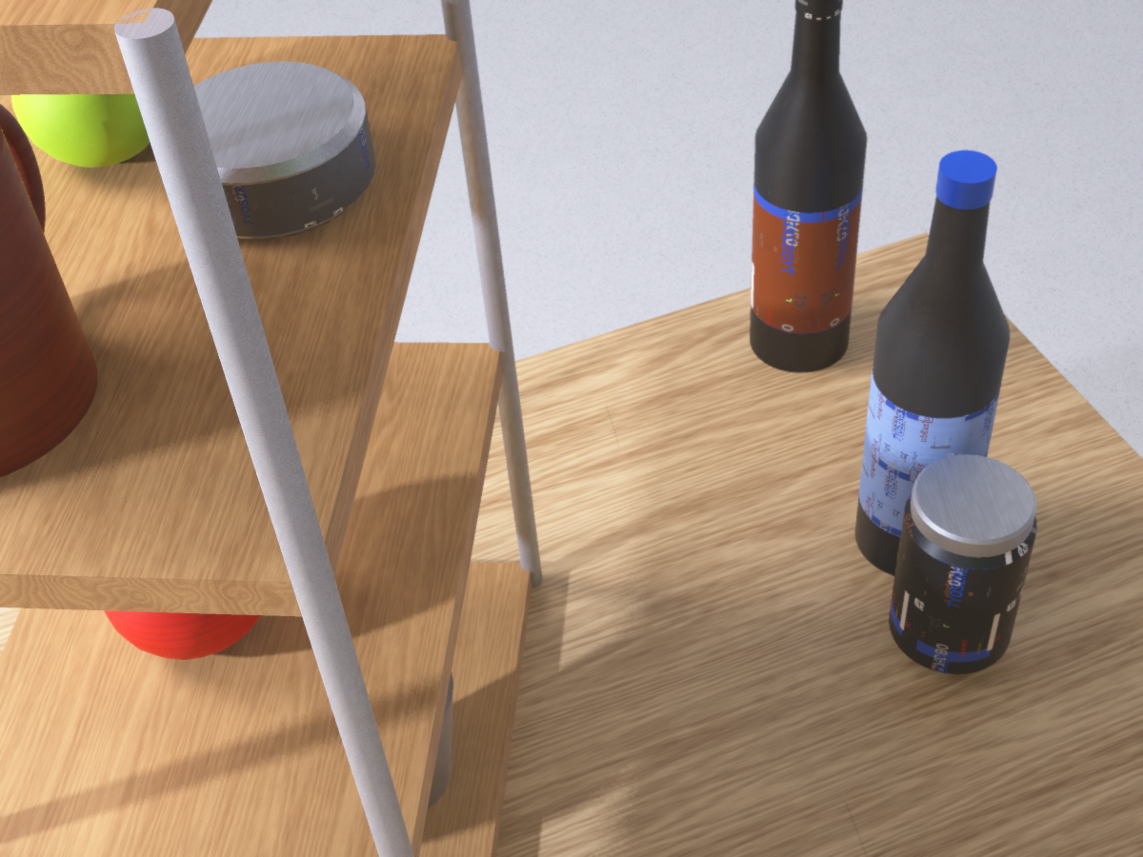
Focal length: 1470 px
Can you estimate how wide the jar at pixel (962, 563) actually is? 2.9 inches.
need distance the bottle at pixel (933, 358) to the jar at pixel (962, 563) 4.6 inches.
Compute the real length of the jar at pixel (962, 563). 5.5 inches.
